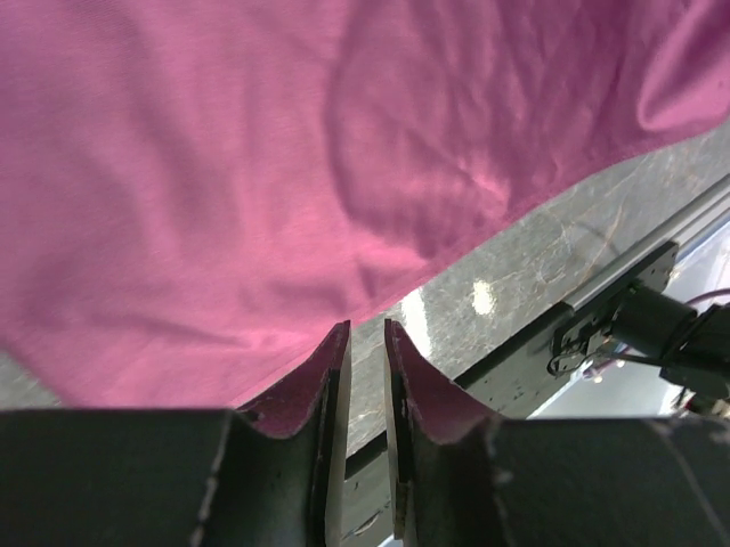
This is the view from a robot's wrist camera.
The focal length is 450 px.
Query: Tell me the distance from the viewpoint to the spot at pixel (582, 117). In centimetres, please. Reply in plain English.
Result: The distance from the camera to the spot at pixel (582, 117) is 30 cm.
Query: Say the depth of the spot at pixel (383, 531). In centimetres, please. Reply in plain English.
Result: The spot at pixel (383, 531) sits 38 cm from the camera.
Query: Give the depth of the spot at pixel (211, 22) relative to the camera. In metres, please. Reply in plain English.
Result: The distance from the camera to the spot at pixel (211, 22) is 0.15 m.
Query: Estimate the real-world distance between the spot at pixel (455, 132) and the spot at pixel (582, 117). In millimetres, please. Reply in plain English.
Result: The distance separating the spot at pixel (455, 132) and the spot at pixel (582, 117) is roughly 117 mm.
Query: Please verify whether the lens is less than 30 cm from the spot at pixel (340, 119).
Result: yep
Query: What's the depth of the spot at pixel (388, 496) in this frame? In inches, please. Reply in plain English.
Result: The distance between the lens and the spot at pixel (388, 496) is 14 in.
